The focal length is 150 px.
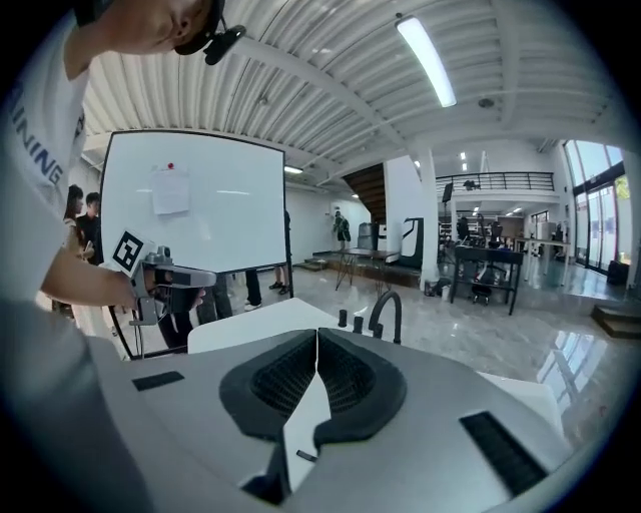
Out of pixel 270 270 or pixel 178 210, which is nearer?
pixel 178 210

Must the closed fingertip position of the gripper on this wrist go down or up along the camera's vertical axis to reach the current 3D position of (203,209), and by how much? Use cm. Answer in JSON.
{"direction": "up", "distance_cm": 31.5}

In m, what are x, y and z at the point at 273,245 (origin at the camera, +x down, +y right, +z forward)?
(-0.057, -0.322, 1.097)

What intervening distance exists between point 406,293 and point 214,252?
2798mm

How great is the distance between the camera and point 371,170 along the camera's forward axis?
3566mm

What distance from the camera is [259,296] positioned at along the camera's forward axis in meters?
2.16

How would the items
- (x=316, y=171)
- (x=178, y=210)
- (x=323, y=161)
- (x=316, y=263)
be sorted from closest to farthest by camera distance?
(x=178, y=210) < (x=323, y=161) < (x=316, y=171) < (x=316, y=263)

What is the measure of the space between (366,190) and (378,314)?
457.1 centimetres

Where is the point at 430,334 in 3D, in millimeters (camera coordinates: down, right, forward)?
(870, 1217, 1299)

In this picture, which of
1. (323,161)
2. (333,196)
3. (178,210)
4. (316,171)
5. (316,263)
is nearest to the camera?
(178,210)

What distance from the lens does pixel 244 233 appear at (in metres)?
0.95

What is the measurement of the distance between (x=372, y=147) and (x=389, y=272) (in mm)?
2701

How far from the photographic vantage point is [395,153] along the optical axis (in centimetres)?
253.5

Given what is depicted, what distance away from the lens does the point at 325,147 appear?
285.2 centimetres

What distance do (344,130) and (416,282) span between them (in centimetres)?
307.7

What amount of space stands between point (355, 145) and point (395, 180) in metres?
1.22

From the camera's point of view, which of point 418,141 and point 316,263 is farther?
point 316,263

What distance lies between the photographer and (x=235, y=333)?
710 mm

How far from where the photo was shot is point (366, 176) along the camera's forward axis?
379.5 cm

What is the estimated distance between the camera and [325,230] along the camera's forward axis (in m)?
5.49

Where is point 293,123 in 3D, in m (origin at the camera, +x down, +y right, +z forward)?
(-2.141, -0.386, 2.031)

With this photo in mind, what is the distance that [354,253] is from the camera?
234.2 cm

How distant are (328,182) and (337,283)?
315.7cm

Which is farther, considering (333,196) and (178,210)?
(333,196)

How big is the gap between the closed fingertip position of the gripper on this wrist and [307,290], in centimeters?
288.7

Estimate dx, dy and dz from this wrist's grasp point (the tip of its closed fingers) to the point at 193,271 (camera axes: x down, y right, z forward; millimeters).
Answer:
(-23, -205, 111)

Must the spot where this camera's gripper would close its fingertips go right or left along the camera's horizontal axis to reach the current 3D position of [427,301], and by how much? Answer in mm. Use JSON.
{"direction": "right", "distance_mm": 1740}
